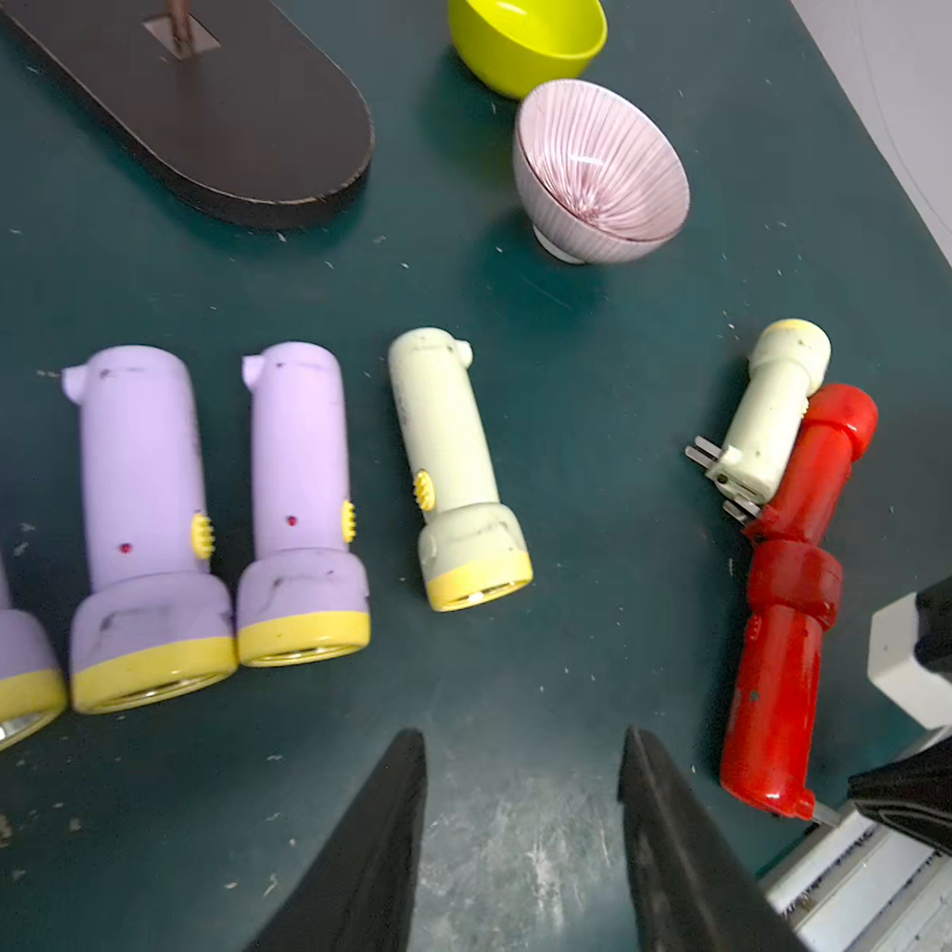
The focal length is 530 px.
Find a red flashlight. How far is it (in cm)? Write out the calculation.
Pixel: (795, 573)
Edges: (757, 806), (825, 384)
Size in the image = sqrt((825 - 757)^2 + (806 - 384)^2) = 427 px
Actual size: about 23.4 cm
Depth = focal length * actual size / size in the image = 530 * 23.4 / 427 = 29.0 cm
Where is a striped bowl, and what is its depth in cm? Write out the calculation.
Pixel: (599, 170)
Edges: (561, 79), (632, 259)
Size in the image = sqrt((632 - 561)^2 + (259 - 79)^2) = 193 px
Actual size: about 11.6 cm
Depth = focal length * actual size / size in the image = 530 * 11.6 / 193 = 31.9 cm
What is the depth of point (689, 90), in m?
0.475
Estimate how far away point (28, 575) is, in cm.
19.1
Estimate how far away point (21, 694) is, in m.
0.154
